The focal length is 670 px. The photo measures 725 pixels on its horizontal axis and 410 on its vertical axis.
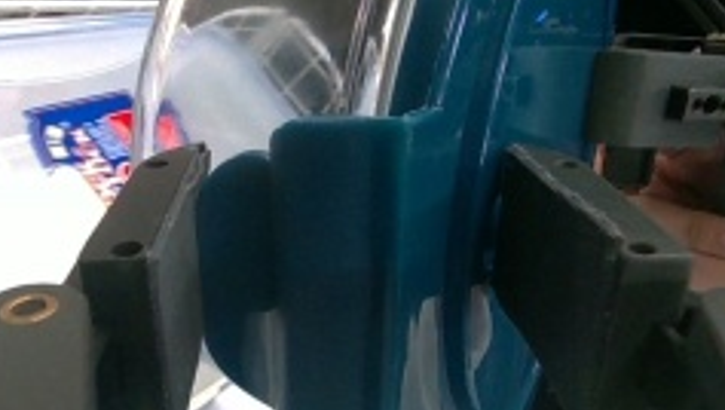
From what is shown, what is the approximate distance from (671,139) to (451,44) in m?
0.106

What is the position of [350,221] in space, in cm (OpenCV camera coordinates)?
(-0.2, 0.2, 9.3)

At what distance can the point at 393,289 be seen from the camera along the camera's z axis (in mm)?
94

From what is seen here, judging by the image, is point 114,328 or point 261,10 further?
point 261,10

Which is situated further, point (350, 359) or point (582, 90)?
point (582, 90)

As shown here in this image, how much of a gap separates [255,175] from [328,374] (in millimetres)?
32

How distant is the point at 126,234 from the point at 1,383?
0.025 meters

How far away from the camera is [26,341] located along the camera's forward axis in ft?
0.222

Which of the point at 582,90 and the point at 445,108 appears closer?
the point at 445,108

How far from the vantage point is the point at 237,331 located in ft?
0.357

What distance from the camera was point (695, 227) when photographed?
0.804 feet

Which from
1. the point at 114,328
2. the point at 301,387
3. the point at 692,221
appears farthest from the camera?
the point at 692,221

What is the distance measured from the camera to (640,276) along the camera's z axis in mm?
80

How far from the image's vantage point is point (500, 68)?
0.105m

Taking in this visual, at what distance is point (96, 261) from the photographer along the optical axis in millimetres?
77

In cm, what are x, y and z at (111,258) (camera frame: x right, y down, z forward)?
(-3.0, 0.6, 7.7)

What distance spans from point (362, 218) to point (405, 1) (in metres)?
0.032

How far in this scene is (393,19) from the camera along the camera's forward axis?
0.098 metres

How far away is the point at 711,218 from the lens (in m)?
0.242

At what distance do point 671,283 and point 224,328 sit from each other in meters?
0.066

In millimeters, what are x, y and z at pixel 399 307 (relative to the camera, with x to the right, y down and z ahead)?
(5, 15, 95)

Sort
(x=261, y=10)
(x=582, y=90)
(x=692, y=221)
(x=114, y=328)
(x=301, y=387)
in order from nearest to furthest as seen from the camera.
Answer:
1. (x=114, y=328)
2. (x=301, y=387)
3. (x=261, y=10)
4. (x=582, y=90)
5. (x=692, y=221)
